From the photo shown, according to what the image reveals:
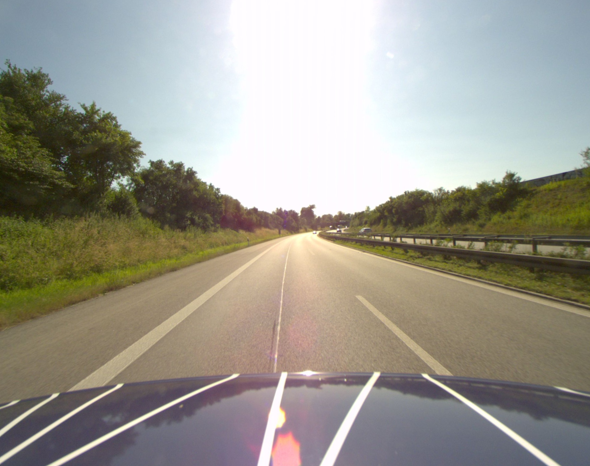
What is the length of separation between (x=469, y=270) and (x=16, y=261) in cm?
1535

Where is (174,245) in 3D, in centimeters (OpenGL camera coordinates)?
(-919, -92, -2027)

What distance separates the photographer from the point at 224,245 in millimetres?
33176

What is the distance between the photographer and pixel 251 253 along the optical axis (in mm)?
21343

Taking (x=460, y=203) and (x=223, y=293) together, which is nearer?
(x=223, y=293)

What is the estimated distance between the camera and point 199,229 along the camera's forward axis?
29.4 m

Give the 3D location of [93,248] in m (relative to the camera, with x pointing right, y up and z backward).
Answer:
(-10.10, -0.76, -13.25)

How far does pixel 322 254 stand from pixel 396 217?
164 ft

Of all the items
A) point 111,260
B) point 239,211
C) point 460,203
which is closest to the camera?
point 111,260

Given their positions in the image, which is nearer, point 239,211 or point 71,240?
point 71,240

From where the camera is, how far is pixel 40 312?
217 inches

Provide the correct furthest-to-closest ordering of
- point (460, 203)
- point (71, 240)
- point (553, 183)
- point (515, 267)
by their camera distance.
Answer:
point (460, 203), point (553, 183), point (71, 240), point (515, 267)

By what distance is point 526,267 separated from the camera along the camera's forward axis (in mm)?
7148

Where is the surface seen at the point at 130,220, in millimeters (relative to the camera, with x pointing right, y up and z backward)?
(-12499, 940, -20154)

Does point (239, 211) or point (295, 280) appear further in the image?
point (239, 211)

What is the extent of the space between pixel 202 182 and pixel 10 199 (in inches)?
1001

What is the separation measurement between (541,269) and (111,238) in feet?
59.9

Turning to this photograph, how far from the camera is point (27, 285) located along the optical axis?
8475 millimetres

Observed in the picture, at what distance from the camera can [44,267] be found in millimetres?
9548

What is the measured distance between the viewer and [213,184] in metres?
41.6

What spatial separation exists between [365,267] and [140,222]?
16.7 metres

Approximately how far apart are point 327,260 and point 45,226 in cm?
1412

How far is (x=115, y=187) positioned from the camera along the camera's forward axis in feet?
83.1
